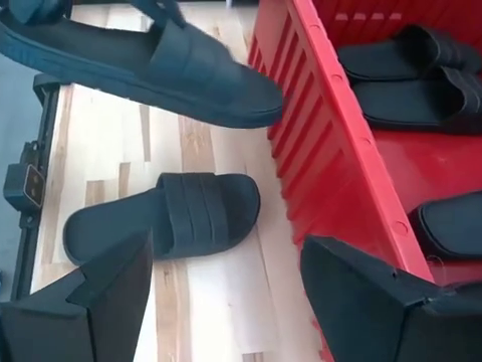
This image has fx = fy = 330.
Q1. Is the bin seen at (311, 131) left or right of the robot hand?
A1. I'd say right.

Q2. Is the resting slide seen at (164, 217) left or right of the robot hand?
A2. I'd say left.

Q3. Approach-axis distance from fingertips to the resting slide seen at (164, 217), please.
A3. 247 millimeters or so.

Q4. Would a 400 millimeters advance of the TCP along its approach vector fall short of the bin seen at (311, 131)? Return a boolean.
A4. False

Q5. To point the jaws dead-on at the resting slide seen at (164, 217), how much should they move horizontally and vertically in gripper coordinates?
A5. It's 46 millimeters left and 117 millimeters down.

